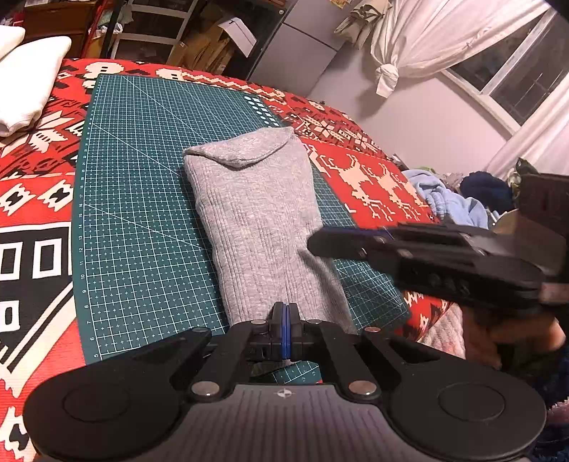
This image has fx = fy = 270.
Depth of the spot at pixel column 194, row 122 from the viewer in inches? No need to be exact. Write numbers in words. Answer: twelve inches
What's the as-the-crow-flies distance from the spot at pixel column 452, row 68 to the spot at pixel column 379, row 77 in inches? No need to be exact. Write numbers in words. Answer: eighteen inches
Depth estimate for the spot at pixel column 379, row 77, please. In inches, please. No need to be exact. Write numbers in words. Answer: fifty-two inches
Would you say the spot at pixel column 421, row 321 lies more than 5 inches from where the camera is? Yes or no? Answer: yes
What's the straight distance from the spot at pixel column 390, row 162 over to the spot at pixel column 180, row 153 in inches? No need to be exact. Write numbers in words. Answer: twenty-one inches
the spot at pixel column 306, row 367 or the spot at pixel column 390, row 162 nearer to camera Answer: the spot at pixel column 306, row 367
